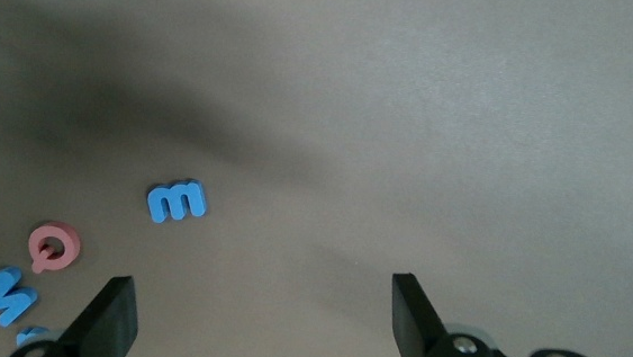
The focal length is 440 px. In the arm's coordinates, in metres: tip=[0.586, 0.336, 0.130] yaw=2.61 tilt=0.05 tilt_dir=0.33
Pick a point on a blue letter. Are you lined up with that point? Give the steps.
Blue letter: at (177, 198)
Going straight down, the gripper lands at: (282, 180)
Error right in the image ≈ -0.070 m
Error up in the image ≈ -0.010 m
Image right, in the arm's axes = (cos(yaw), sin(yaw)) = (cos(2.61), sin(2.61)) = (-0.862, 0.507)
Image up, in the arm's axes = (-sin(yaw), cos(yaw)) = (-0.507, -0.862)
Move = error right × image right + error up × image up = -0.070 × (-0.862, 0.507) + (-0.010) × (-0.507, -0.862) = (0.065, -0.027) m
New position = tip + move = (0.586, 0.336) + (0.065, -0.027) = (0.651, 0.309) m
Distance to move = √(0.065² + (-0.027)²) = 0.070 m
Lined up (within 0.02 m)? 0.070 ≥ 0.02, so no
